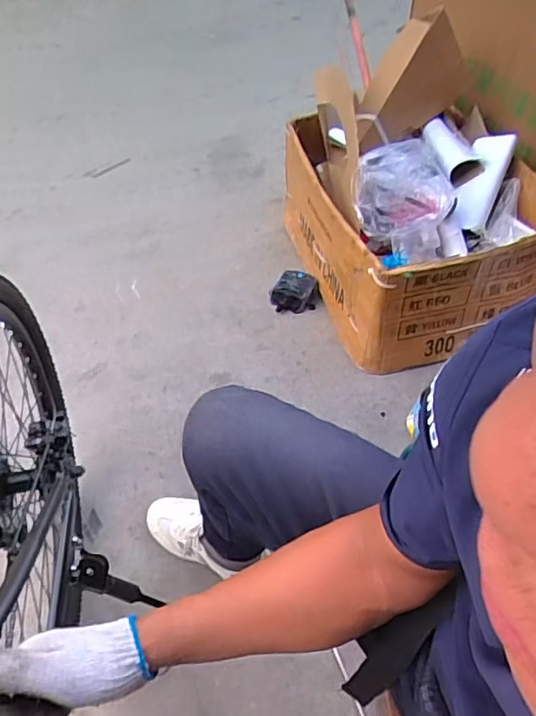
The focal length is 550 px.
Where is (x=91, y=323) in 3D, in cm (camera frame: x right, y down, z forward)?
(-44.8, -8.7, 139.7)

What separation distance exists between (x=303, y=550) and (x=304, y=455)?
3.85 inches

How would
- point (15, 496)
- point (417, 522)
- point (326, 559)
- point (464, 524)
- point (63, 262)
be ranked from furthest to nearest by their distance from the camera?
1. point (63, 262)
2. point (15, 496)
3. point (326, 559)
4. point (417, 522)
5. point (464, 524)

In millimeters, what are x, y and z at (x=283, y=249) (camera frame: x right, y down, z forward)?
(41, -292, 1487)

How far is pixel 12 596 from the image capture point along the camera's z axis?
21.80 inches

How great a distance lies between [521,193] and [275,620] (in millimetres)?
1013

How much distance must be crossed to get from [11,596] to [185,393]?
2.308ft

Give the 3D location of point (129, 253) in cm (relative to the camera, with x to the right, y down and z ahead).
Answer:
(-39.0, -29.3, 154.6)

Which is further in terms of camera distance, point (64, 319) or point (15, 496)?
point (64, 319)

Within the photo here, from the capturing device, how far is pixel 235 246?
5.062ft

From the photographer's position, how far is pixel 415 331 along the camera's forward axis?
3.676 ft

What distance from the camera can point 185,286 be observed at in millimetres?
1450

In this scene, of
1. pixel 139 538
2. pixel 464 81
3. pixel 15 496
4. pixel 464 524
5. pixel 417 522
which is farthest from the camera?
pixel 464 81

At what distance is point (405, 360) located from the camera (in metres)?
1.18

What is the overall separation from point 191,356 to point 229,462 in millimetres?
766

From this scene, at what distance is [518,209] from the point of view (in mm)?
1136

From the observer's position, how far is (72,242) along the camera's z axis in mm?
1604

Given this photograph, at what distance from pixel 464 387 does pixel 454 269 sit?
76.8 centimetres

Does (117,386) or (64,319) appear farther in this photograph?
(64,319)

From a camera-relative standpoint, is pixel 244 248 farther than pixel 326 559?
Yes

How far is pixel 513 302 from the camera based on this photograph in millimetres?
1112

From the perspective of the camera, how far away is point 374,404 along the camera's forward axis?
116.5 centimetres

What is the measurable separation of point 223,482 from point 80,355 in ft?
2.90
